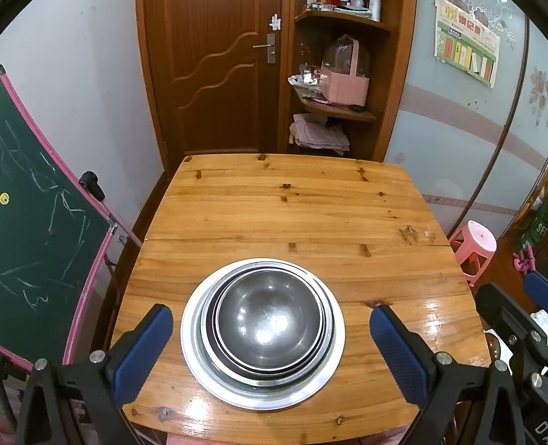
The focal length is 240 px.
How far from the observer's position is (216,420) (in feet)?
0.706

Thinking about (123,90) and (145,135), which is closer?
(123,90)

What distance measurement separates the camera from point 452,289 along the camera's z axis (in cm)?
35.7

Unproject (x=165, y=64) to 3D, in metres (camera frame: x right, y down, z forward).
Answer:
(-0.662, -1.007, 1.123)

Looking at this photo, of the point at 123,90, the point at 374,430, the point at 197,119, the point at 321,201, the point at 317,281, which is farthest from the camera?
the point at 197,119

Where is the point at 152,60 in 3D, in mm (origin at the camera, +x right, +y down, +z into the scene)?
(-745, -1044, 1085)

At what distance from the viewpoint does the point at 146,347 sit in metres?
0.075

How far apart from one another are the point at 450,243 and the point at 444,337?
4.196ft

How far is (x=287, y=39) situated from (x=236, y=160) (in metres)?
1.001

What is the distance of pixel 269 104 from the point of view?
1384 millimetres

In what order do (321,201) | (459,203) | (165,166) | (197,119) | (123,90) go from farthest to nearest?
(165,166), (197,119), (459,203), (123,90), (321,201)

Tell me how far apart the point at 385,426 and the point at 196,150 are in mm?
1764

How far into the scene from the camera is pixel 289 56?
3.737 ft

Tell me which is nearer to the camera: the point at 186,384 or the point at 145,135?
the point at 186,384

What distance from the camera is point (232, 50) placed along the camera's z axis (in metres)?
1.113

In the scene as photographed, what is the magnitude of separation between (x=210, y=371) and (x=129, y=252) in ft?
3.867

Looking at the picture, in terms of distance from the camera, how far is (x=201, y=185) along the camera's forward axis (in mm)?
549

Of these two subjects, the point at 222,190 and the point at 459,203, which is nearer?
the point at 222,190

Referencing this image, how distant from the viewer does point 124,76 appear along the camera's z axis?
93.5cm

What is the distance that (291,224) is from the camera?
464mm

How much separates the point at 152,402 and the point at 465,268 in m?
1.702

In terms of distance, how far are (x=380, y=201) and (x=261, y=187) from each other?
0.289m

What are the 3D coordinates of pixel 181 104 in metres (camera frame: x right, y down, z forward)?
(-0.599, -0.789, 1.342)
